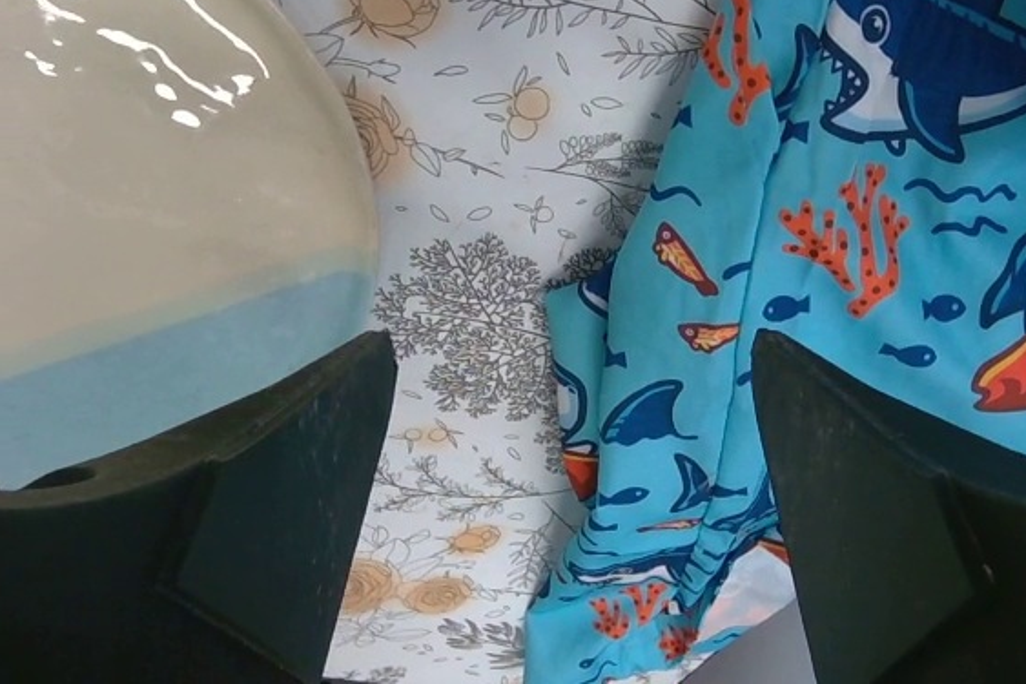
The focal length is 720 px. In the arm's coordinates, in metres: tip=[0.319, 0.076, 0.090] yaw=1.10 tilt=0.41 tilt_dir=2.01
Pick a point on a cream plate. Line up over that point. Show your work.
Cream plate: at (186, 205)
Spot straight below the gripper: (506, 183)
Gap right in the picture ≈ -0.086 m
Gap up in the picture ≈ 0.007 m (measured parallel to the ground, though from here the point appears below the landing spot)
Picture right, in the arm's axes = (cos(yaw), sin(yaw)) = (cos(1.10), sin(1.10)) = (0.454, 0.891)
Picture up, in the arm's axes = (-sin(yaw), cos(yaw)) = (-0.891, 0.454)
Move = gap right × picture right + gap up × picture up = -0.086 × (0.454, 0.891) + 0.007 × (-0.891, 0.454) = (-0.045, -0.073) m
Goal = tip + move = (0.319, 0.076) + (-0.045, -0.073) = (0.274, 0.003) m
Distance to move = √((-0.045)² + (-0.073)²) = 0.086 m
Lined up before moving (within 0.02 m)? 0.086 ≥ 0.02, so no
